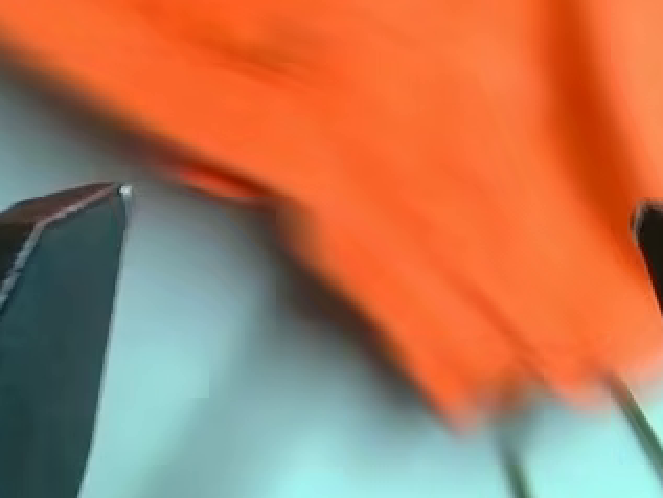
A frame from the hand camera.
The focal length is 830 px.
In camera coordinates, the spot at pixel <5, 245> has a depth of 7 centimetres.
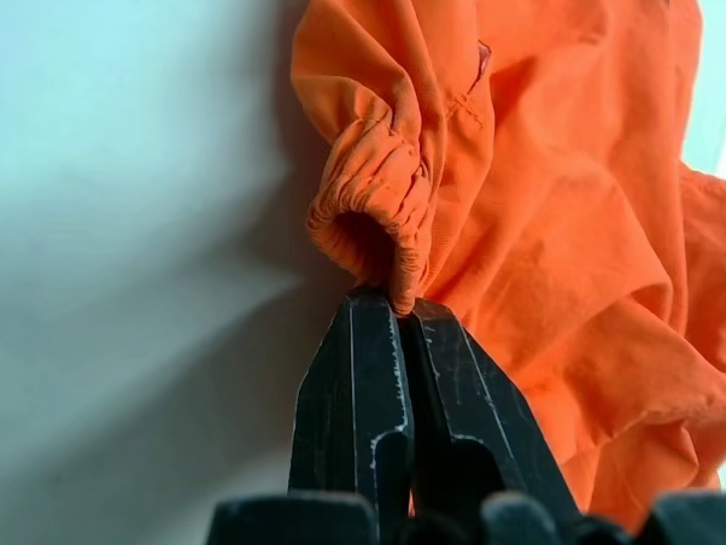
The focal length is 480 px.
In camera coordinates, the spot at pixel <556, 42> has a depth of 13 centimetres.
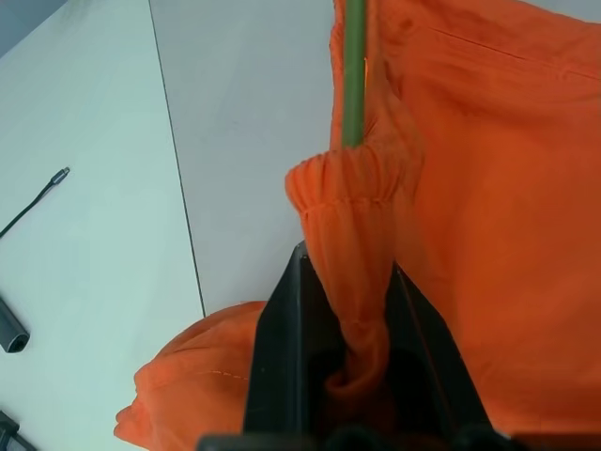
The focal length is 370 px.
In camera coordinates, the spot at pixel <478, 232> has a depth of 20 centimetres.
